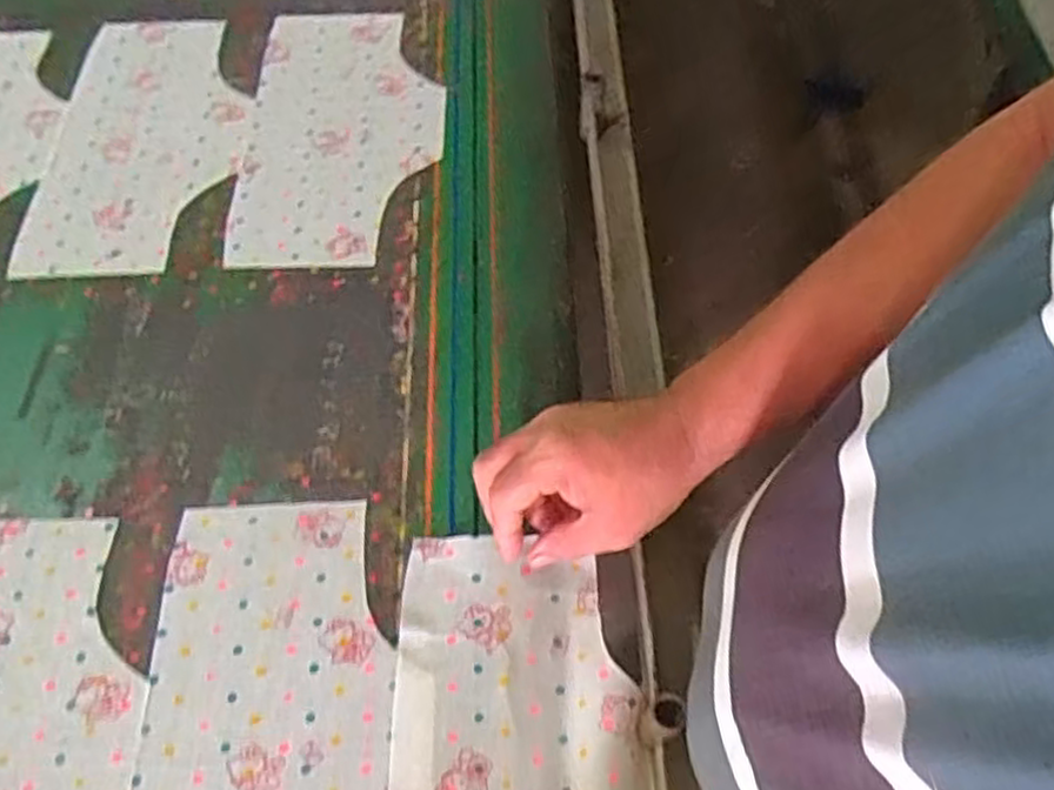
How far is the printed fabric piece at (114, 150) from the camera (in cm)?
73.1
